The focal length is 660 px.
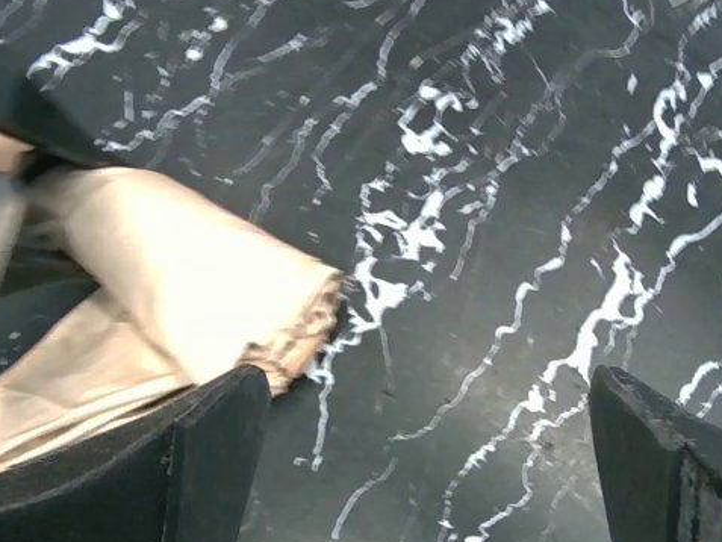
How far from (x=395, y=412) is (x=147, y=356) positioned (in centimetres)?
10.9

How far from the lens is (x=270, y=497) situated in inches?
11.88

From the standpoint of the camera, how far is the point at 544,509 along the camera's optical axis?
280 mm

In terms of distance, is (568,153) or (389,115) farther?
(389,115)

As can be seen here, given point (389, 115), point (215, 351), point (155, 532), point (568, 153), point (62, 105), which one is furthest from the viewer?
point (62, 105)

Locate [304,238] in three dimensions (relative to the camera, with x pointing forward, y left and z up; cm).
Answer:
(33.7, 2.7, 1.6)

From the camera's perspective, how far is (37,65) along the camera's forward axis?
392mm

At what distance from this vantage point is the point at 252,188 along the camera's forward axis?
35.0cm

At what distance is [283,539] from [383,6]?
28.1 cm

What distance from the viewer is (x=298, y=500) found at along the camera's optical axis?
0.299 m

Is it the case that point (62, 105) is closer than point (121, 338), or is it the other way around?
point (121, 338)

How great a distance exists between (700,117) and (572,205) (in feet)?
0.278

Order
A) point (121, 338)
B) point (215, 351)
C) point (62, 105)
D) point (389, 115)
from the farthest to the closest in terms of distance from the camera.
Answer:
point (62, 105), point (389, 115), point (121, 338), point (215, 351)

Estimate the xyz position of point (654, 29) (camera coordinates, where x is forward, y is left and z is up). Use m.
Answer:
(0.343, -0.160, 0.132)

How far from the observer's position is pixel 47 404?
0.279 m

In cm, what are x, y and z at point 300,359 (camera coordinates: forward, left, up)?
(28.5, 2.5, -3.8)

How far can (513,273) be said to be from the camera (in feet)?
1.032

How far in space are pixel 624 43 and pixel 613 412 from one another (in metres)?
0.286

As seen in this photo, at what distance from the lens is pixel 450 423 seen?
0.298 m

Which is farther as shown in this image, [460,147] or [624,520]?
[460,147]

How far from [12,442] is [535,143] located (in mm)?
266

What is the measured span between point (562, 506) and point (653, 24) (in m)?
0.258

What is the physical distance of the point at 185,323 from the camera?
0.275 meters
